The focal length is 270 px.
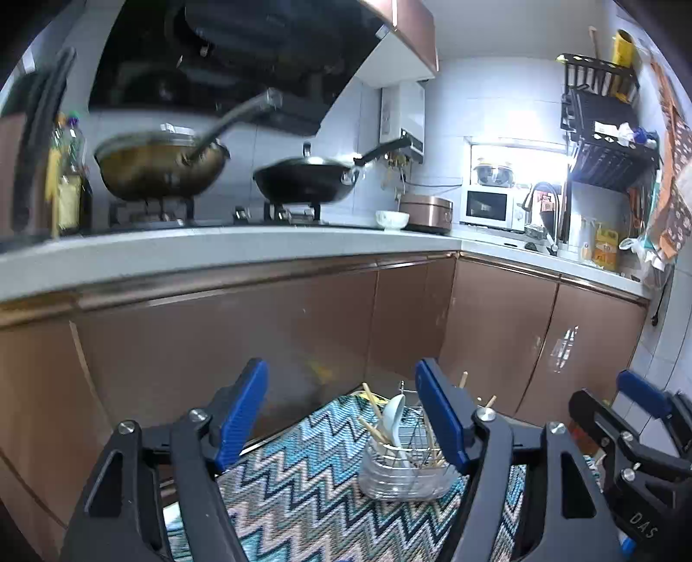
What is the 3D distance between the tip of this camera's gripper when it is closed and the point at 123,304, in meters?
0.264

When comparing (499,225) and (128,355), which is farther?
(499,225)

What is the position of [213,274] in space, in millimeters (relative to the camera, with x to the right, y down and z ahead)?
(-163, -21, 308)

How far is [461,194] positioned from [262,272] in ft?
4.898

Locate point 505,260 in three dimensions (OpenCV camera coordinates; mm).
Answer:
(634, -119, 885)

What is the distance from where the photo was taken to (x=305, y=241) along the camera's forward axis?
1.327 feet

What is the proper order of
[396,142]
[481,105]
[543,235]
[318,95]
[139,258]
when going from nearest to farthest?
[139,258] → [396,142] → [318,95] → [543,235] → [481,105]

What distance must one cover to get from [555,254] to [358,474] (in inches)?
51.57

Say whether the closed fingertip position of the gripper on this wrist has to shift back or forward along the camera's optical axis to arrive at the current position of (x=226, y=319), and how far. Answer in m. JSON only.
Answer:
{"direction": "forward", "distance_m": 0.207}

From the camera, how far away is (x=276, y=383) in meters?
0.436

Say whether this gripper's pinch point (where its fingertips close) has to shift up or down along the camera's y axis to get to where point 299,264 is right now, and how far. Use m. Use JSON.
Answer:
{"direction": "up", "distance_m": 0.076}

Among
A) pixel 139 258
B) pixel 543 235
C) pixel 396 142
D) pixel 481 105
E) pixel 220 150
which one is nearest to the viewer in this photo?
pixel 139 258

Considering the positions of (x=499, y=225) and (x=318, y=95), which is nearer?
(x=318, y=95)

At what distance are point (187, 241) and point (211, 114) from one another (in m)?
0.682

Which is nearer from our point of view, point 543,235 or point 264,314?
point 264,314

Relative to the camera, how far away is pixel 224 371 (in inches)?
13.81

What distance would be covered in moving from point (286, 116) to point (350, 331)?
0.812 metres

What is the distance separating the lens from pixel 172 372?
287 millimetres

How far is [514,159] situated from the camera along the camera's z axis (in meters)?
1.213

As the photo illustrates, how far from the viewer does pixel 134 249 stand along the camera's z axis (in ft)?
0.723

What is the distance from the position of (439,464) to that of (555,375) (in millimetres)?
903

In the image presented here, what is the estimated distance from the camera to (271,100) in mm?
264

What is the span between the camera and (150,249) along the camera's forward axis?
235 millimetres

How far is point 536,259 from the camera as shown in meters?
0.796

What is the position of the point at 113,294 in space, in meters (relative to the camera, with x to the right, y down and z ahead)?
(-0.252, 0.003, 0.212)

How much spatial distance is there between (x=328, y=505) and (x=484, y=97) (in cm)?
201.8

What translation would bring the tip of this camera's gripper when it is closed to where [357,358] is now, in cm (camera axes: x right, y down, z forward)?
(3.6, 12.3, 47.9)
